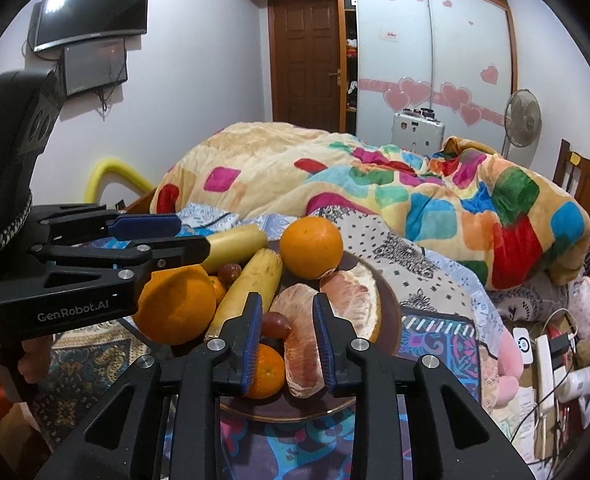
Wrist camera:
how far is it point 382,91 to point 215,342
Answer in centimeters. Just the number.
206.3
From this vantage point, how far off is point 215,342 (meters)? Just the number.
0.075
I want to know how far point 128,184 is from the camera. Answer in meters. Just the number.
1.116
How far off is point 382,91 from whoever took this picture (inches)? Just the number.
60.7
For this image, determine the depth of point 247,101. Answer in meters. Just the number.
2.144
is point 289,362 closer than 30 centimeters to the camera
Yep.
